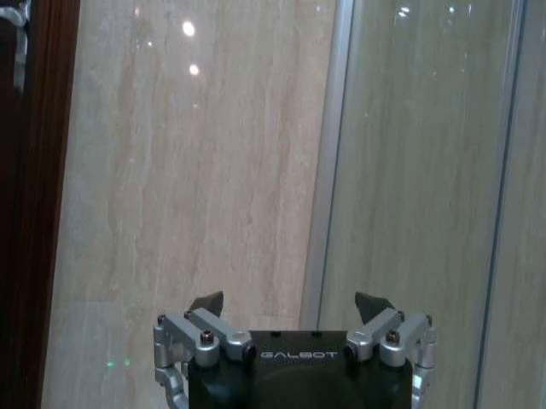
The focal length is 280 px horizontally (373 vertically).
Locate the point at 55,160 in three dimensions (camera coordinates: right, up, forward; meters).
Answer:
(-0.388, 0.065, 0.484)

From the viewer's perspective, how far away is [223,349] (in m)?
0.129

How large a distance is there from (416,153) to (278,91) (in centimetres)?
32.1

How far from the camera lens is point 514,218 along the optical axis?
0.268 meters

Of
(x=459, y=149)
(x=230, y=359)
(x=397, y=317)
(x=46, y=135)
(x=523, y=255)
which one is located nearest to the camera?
(x=230, y=359)

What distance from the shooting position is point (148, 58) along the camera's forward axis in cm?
53.6

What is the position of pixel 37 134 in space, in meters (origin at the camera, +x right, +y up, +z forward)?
(-0.411, 0.098, 0.476)

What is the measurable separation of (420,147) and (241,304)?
1.366 feet

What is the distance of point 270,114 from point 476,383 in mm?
489

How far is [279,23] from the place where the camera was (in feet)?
1.978

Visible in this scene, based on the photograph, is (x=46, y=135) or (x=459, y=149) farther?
(x=46, y=135)

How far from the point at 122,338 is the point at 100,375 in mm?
65

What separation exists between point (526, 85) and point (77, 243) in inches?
26.83

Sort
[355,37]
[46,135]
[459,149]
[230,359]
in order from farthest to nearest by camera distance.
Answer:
[355,37] → [46,135] → [459,149] → [230,359]

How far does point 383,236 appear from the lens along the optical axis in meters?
0.442

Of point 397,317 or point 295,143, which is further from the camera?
point 295,143

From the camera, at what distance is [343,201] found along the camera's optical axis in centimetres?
57.6

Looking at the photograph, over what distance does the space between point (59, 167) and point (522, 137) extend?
0.663m

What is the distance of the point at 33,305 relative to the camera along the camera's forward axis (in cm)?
48.5

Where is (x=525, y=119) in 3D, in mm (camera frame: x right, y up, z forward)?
(245, 66, 267)

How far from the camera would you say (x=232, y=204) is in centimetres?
59.2

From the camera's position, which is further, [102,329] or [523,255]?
[102,329]

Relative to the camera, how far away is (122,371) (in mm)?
544
